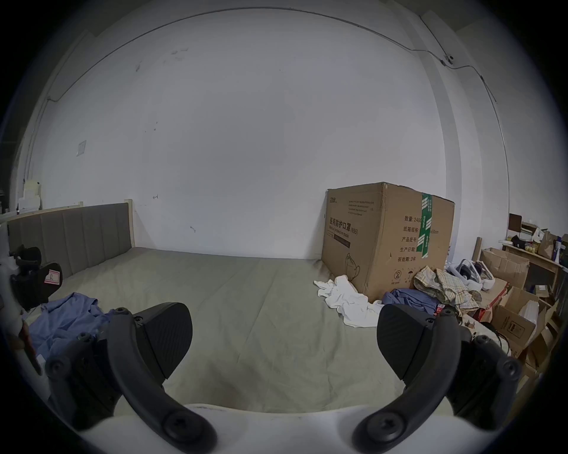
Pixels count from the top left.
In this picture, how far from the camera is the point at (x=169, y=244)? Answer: approximately 107.5 centimetres
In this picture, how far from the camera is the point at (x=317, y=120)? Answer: approximately 102.7 centimetres
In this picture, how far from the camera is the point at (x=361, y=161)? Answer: approximately 110.3 centimetres
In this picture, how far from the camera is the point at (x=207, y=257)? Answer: approximately 102.5 centimetres
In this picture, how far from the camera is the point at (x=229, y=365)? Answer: approximately 30.0 centimetres
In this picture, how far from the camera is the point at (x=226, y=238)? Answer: approximately 111.1 centimetres
